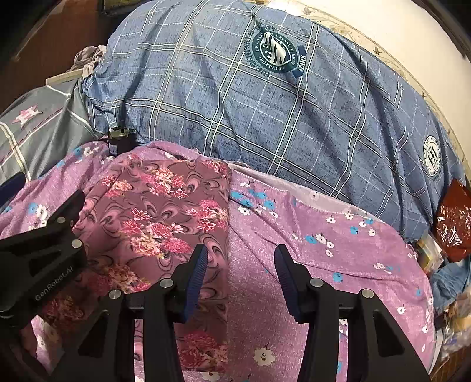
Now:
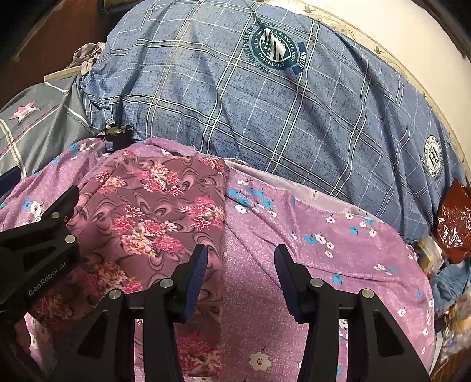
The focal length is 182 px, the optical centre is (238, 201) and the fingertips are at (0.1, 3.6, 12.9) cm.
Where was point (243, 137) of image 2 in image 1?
[245, 140]
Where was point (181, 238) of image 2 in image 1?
[188, 239]
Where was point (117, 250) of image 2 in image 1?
[126, 252]
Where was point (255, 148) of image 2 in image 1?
[257, 151]
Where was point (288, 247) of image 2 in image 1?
[289, 247]
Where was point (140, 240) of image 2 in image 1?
[149, 242]
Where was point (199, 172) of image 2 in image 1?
[203, 176]
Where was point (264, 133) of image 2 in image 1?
[265, 136]
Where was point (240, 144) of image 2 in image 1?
[242, 147]
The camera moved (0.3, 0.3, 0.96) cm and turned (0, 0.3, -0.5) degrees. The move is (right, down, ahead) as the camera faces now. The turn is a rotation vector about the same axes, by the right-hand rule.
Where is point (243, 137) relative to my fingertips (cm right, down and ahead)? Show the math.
Match in image 1: (245, 140)
Lens distortion: small
Corrected for the turn = (245, 140) rotated by (0, -0.3, 0.5) degrees = (245, 140)
Shift in y = 140 - 137 = 3 px, too small to triangulate
Depth ≈ 34.0 cm
Right of the camera ≈ 0.9 cm
Down from the camera ≈ -12.5 cm
From the fingertips = (right, down, depth) - fingertips = (0.9, -12.5, 34.0) - (0.1, 3.6, 12.9) = (0.8, -16.1, 21.1) cm
Between the fingers? no
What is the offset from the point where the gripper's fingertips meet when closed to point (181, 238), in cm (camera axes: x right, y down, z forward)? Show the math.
Match in image 1: (188, 239)
Lens distortion: small
Corrected for the turn = (188, 239) rotated by (0, -0.3, 0.5) degrees = (187, 239)
Shift in x = 187 - 181 = 6 px, too small to triangulate
Depth ≈ 18.3 cm
Right of the camera ≈ -6.1 cm
Down from the camera ≈ 3.9 cm
From the fingertips = (right, down, depth) - fingertips = (-6.1, 3.9, 18.3) - (0.1, 3.6, 12.9) = (-6.2, 0.3, 5.4) cm
Between the fingers? no
